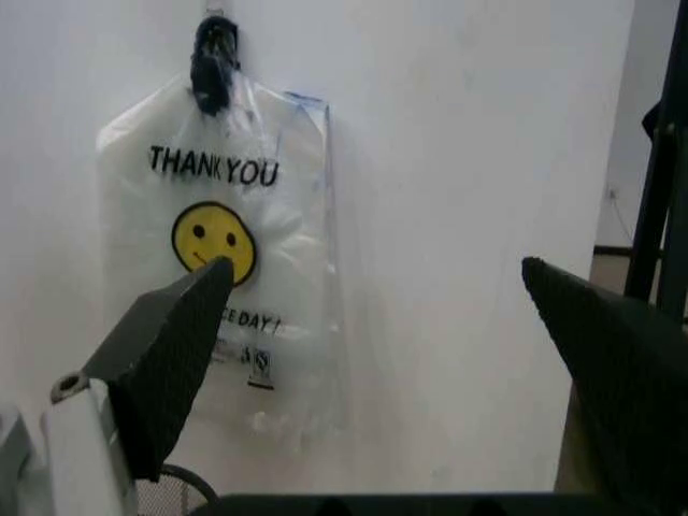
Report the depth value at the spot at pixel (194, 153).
about 465 millimetres
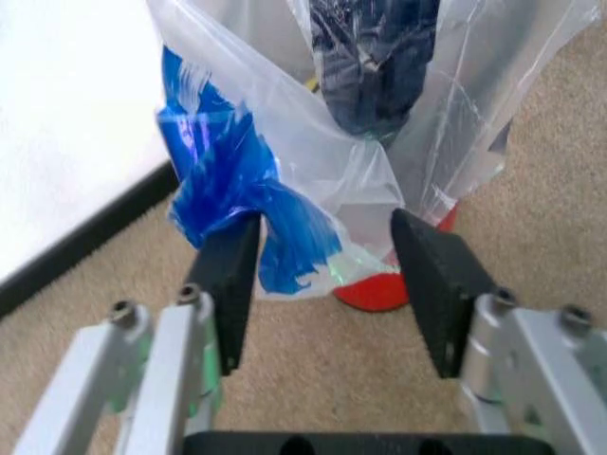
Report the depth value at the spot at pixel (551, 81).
about 473 millimetres
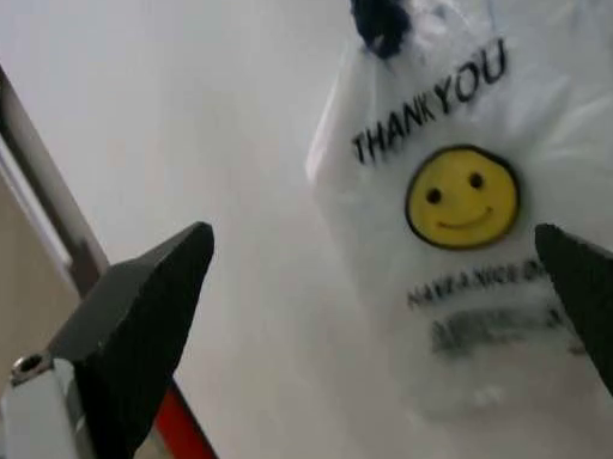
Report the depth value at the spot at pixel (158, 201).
about 735 millimetres
